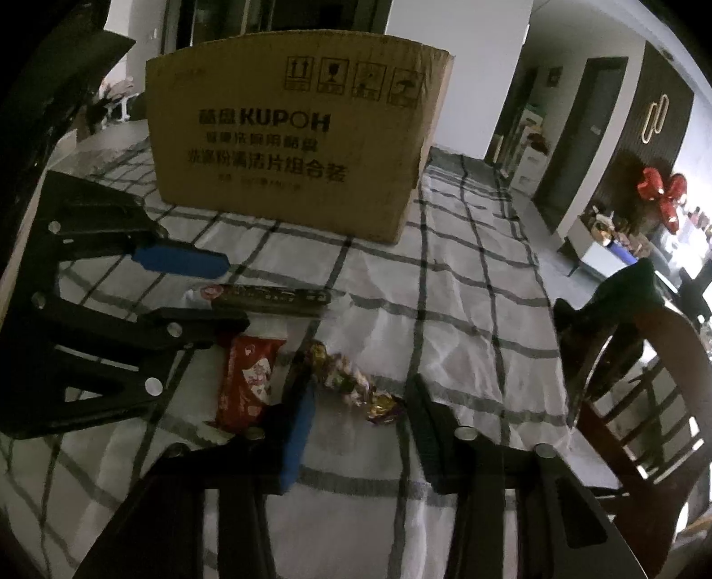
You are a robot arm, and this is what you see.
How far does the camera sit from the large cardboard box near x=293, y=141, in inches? It's about 6.4 inches away.
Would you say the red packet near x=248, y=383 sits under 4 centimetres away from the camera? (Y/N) N
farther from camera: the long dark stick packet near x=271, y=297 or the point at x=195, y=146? I'd go with the point at x=195, y=146.
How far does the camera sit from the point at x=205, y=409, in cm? I'd estimate 10.6 centimetres.
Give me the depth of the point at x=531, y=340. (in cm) Roughly 16.4 centimetres from the viewpoint.
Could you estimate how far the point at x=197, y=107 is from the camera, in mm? Close to 144 millimetres.
